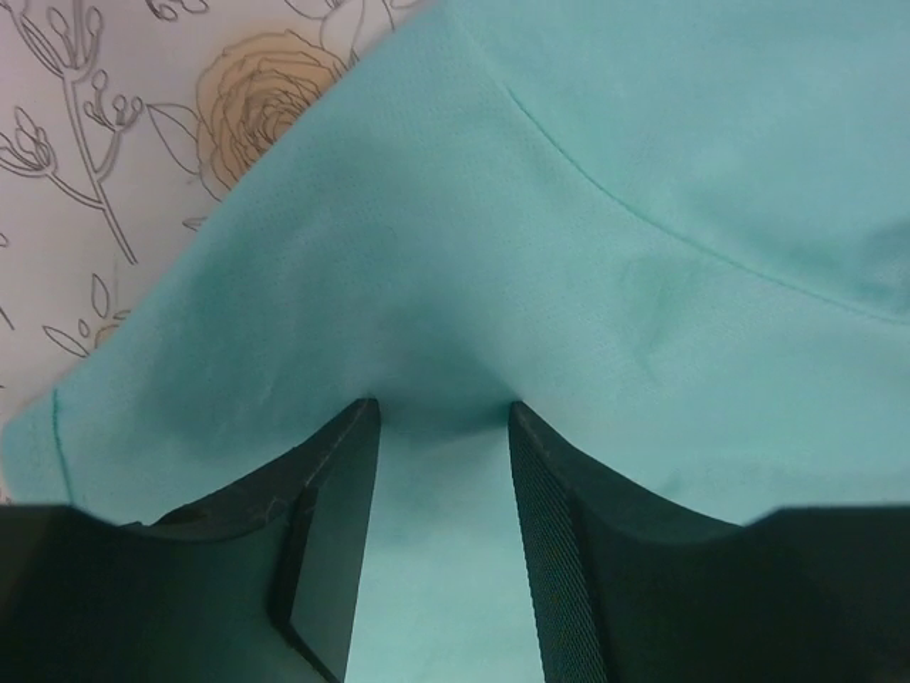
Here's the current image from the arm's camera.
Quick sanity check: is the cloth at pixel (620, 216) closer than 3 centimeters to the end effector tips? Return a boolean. False
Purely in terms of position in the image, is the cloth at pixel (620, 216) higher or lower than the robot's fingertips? Higher
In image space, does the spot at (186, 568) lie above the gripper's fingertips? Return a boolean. False
